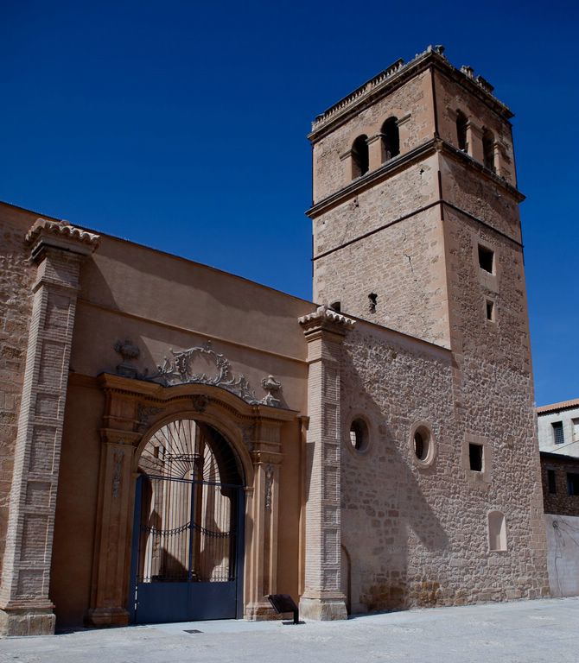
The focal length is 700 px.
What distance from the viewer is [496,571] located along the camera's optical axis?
53.6 feet

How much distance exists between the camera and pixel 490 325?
18.5 meters

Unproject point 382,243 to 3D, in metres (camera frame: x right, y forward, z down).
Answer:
(2.56, 19.42, -2.42)

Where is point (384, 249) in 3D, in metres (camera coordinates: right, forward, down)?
(2.60, 19.31, -2.24)

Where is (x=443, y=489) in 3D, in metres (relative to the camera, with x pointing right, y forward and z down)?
(3.40, 15.53, 3.48)

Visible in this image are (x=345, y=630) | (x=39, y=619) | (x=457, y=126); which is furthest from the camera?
(x=457, y=126)

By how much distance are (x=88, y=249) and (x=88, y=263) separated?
426 mm

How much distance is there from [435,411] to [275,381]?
15.6 ft

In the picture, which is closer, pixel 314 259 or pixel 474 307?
pixel 474 307

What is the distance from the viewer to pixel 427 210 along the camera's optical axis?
18.5 m

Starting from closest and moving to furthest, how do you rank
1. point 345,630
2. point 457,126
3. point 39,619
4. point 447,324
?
point 39,619
point 345,630
point 447,324
point 457,126

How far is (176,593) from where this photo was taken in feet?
36.2

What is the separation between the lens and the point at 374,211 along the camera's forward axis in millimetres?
19906

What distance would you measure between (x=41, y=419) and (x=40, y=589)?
86.5 inches

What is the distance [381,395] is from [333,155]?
9838 millimetres

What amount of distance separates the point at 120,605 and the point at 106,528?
3.62 ft

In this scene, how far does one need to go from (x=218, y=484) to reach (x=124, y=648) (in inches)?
153

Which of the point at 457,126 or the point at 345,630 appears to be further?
the point at 457,126

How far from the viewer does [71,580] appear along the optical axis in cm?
977

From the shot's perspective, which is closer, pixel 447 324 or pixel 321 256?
pixel 447 324

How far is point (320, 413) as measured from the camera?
13000 millimetres

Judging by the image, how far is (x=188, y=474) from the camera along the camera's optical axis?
14914 mm

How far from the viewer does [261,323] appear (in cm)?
1303
